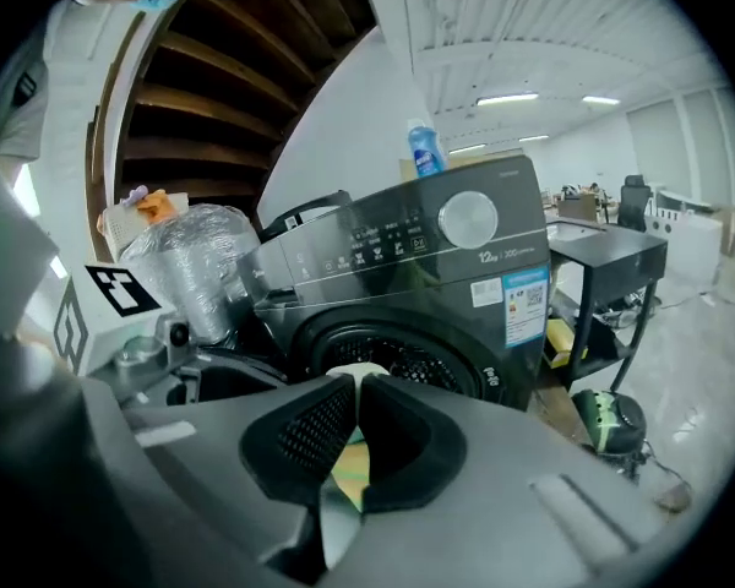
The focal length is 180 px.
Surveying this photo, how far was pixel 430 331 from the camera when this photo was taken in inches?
9.94

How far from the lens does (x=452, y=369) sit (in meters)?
0.277

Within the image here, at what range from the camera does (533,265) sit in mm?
172

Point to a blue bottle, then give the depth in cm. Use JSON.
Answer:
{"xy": [424, 150], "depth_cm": 21.9}

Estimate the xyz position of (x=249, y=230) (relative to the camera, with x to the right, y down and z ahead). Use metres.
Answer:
(-0.450, -0.235, 0.604)

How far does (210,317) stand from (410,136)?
621mm

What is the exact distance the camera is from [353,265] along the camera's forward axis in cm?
24.2

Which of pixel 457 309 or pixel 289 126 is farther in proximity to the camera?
pixel 289 126

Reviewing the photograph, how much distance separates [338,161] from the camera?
1171mm

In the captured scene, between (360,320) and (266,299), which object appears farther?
(266,299)

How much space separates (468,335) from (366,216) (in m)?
0.205

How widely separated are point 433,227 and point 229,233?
0.628 metres

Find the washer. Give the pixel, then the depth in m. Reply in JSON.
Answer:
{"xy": [440, 268], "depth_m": 0.207}

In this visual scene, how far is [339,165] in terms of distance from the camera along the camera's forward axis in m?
1.186

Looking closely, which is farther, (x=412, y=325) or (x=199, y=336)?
(x=199, y=336)

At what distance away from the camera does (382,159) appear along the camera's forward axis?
3.763ft

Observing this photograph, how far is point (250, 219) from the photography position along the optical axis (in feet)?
4.761

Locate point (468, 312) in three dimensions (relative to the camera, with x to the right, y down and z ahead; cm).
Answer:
(12.8, 2.5, 21.8)

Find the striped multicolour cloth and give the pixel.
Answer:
(353,469)

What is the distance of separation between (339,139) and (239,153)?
0.749 metres
